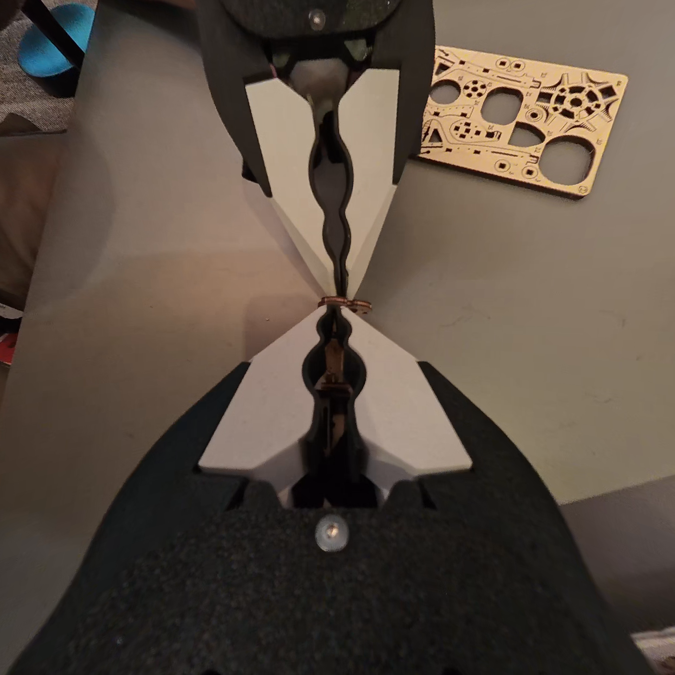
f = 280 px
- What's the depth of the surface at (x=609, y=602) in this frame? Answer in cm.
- Its depth is about 14.0 centimeters.
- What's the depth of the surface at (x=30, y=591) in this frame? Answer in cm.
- Its depth is about 17.8 centimeters.
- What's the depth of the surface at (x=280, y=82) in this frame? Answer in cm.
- Its depth is about 11.4 centimeters.
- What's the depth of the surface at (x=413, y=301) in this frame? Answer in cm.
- Its depth is about 18.1 centimeters.
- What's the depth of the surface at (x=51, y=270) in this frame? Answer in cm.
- Its depth is about 22.2 centimeters.
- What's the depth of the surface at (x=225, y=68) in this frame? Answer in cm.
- Its depth is about 11.1 centimeters.
